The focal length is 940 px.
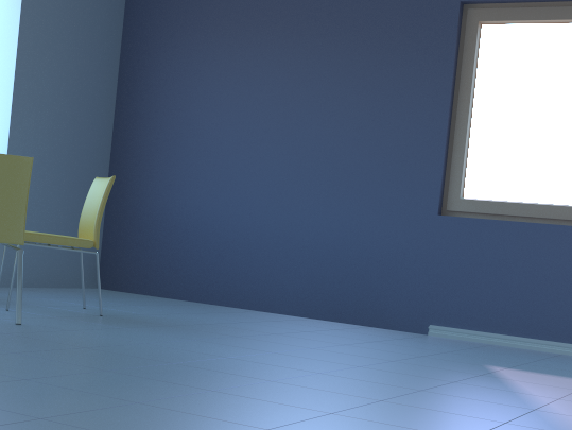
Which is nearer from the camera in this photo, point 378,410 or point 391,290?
point 378,410

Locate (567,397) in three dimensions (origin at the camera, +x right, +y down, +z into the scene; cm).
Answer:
(102, 66, 334)

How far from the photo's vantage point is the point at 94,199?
486 centimetres

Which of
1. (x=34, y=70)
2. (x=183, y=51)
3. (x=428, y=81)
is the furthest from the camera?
(x=183, y=51)

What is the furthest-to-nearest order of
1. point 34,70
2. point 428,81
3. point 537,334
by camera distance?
1. point 34,70
2. point 428,81
3. point 537,334

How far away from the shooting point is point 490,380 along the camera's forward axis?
3625mm

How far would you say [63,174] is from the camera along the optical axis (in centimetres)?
634

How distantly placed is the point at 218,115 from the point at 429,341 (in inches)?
87.0

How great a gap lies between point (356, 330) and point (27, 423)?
343 centimetres

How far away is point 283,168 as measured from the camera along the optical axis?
608 cm

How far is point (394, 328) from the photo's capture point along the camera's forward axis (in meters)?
5.63

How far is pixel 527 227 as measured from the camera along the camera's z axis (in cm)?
530

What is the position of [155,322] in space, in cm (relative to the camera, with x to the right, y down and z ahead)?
(-64, 53, 464)

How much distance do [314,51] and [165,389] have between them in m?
3.73

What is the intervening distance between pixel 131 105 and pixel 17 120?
0.96 metres

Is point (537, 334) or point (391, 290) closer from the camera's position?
point (537, 334)

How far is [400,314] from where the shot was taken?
5.62 m

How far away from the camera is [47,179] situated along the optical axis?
20.4 feet

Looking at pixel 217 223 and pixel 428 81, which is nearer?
pixel 428 81

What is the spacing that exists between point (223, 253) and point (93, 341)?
104 inches

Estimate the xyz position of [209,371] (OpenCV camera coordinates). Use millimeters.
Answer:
(-255, 521, 3125)

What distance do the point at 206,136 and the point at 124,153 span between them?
0.69 meters

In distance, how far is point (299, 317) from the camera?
5.87 m
